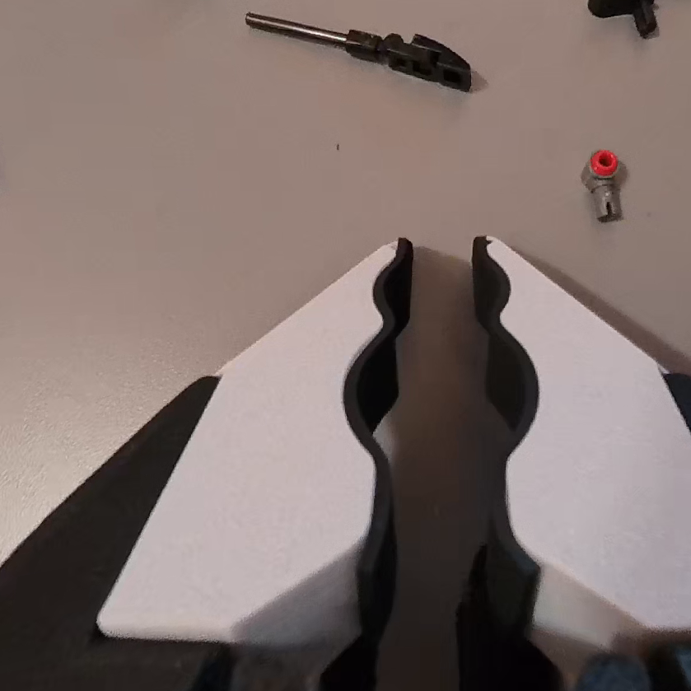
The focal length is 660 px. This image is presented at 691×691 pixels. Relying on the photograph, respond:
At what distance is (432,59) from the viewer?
0.510 ft

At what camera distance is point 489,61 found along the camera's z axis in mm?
161

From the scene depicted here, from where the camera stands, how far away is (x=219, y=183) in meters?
0.164

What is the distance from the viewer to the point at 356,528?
0.074 meters

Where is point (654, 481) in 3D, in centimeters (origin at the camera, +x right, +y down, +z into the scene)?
(3.7, 1.6, 7.4)

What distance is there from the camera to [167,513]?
0.079 m

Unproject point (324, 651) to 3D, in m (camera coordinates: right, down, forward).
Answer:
(-0.001, 0.033, 0.074)

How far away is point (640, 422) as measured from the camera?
0.082 metres

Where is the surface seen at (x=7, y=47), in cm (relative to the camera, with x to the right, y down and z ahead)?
(-8.2, -7.5, 17.9)

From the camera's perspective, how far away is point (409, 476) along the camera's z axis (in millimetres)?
145

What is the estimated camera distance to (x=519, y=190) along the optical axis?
0.154 m

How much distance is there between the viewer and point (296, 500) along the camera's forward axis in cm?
7.8
